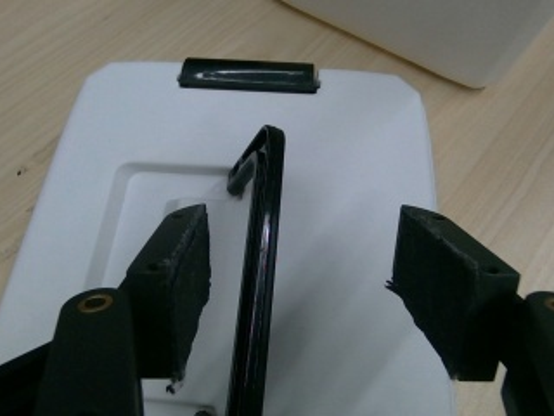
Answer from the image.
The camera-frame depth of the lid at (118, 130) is 180 millimetres.
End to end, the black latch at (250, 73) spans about 69 millimetres.
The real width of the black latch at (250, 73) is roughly 16 millimetres.
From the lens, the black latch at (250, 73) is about 186 millimetres away.
